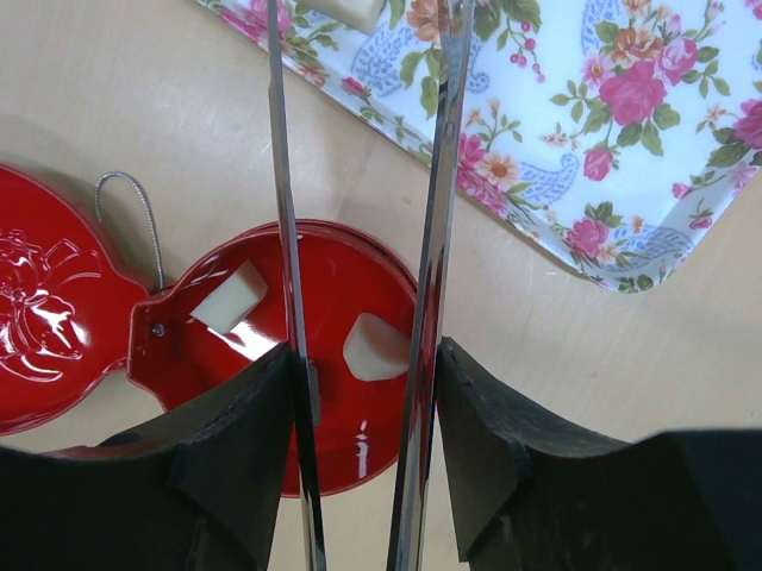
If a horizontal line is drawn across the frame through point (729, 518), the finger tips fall above it.
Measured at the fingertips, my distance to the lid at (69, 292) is 130 mm.
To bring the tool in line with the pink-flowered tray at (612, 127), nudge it right.
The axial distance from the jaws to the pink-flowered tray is 93 mm.
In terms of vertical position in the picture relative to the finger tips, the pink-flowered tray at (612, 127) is further up.
